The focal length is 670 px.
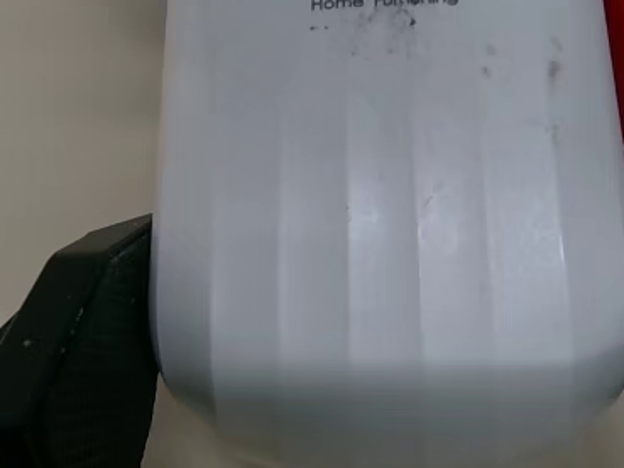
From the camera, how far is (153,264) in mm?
82

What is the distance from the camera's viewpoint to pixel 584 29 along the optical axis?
0.265 ft

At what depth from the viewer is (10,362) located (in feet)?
0.209

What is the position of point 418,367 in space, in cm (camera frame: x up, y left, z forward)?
(-1.4, -1.1, 6.9)

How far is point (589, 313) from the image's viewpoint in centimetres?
7.0

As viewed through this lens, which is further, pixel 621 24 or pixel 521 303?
pixel 621 24

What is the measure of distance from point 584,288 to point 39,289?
0.192ft

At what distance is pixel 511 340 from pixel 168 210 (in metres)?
0.042

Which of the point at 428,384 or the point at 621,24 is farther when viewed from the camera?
the point at 621,24

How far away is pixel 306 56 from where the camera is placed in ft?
0.260

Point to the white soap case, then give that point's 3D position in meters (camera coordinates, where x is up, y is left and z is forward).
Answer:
(393, 178), at (0.006, -0.009, 0.074)

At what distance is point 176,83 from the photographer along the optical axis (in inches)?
3.37

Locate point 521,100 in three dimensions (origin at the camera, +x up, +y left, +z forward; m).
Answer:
(0.015, -0.024, 0.076)

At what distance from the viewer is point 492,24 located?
7.8 cm

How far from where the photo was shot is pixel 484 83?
0.249 ft

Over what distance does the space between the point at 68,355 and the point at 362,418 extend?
3.1 cm

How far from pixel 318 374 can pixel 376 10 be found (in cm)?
4.3
